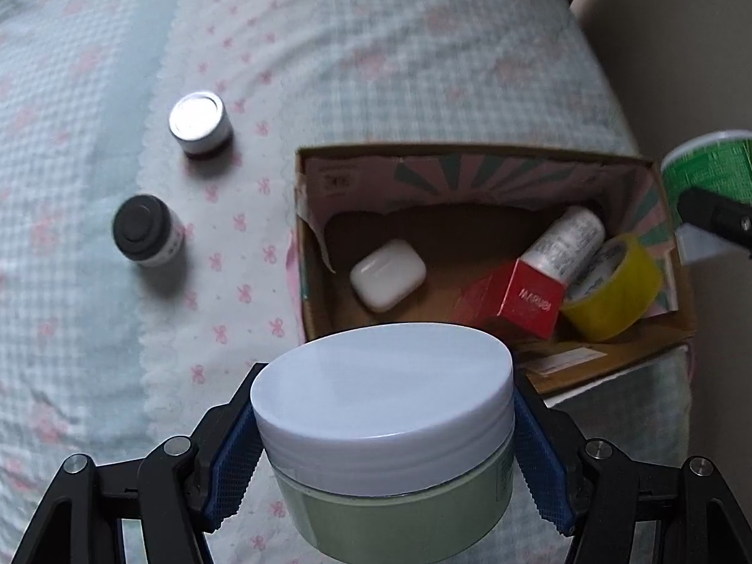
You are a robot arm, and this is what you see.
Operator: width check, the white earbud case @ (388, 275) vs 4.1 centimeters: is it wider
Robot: Yes.
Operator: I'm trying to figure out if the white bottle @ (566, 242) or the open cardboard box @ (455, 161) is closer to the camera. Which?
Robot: open cardboard box
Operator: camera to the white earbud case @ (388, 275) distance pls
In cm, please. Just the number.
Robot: 29.5
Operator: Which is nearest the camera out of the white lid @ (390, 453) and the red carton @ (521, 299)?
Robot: white lid
